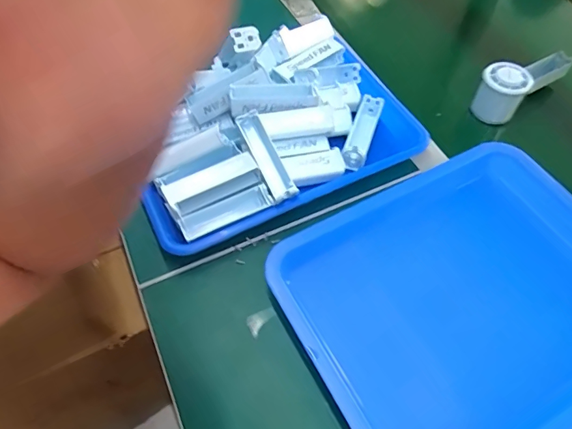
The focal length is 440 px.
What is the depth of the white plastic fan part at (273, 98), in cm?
50.0
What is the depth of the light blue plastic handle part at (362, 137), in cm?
52.5
